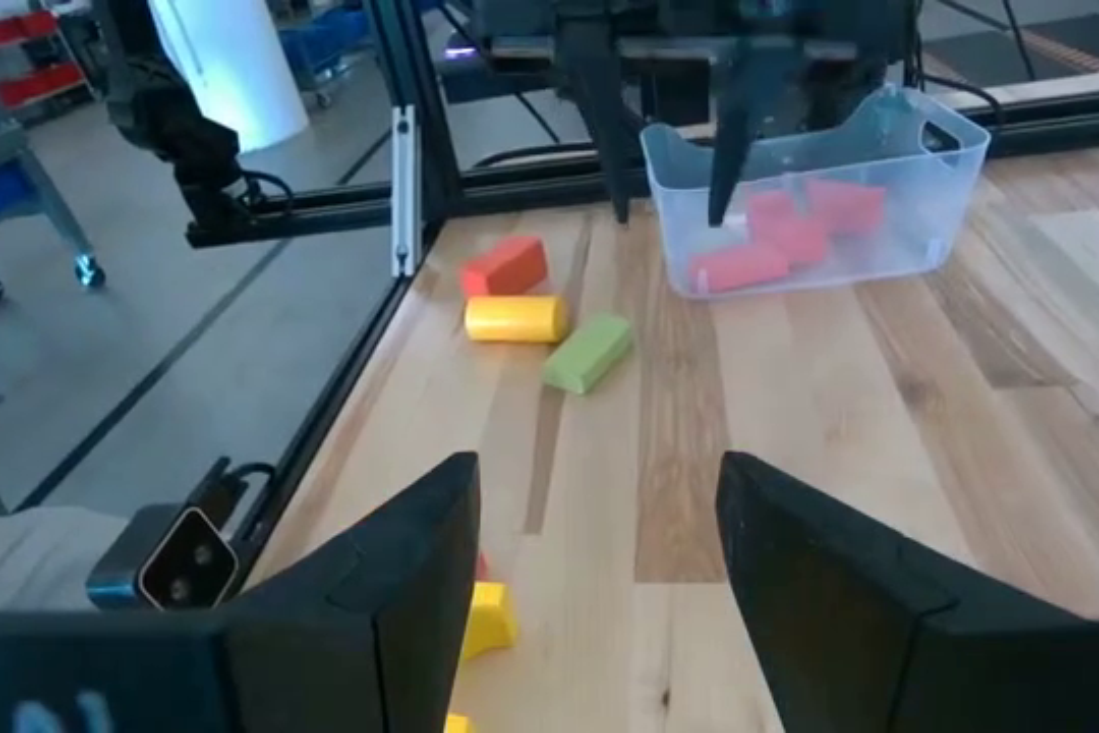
With the red block located at [847, 204] as the reference, is the yellow bar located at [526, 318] to its left or right in the image?
Answer: Left.
In this image, would the red block located at [847, 204] be right or left of the yellow block located at [491, 628]?
Answer: Right.
Suppose the fingers open to 10 cm. Is the red block located at [847, 204] too wide to slip between them? True or false?
Answer: False.
would the red block located at [847, 204] travel farther from the camera or closer to it on its way to the yellow block located at [491, 628]?
Answer: Closer.
The yellow block located at [491, 628] doesn't move. Which direction in the frame, up or down, does the red block located at [847, 204] have to travel to reach it?
Answer: Down.
Compared with the yellow bar, is the red block located at [847, 204] down or up in the picture?
Answer: Up.
is the yellow block located at [491, 628] farther from the camera than the yellow bar or closer? one word please
Answer: Closer.
